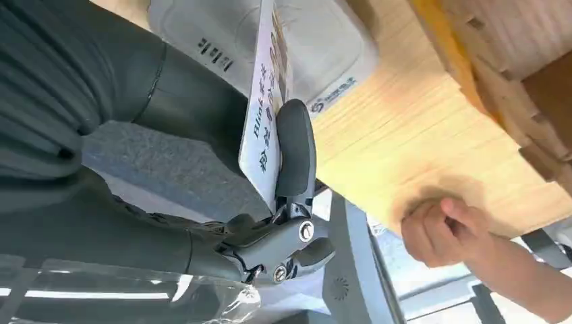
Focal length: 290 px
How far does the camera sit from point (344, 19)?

0.17 meters, roughly.

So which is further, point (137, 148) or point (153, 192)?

Looks like point (153, 192).

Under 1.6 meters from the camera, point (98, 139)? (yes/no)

yes

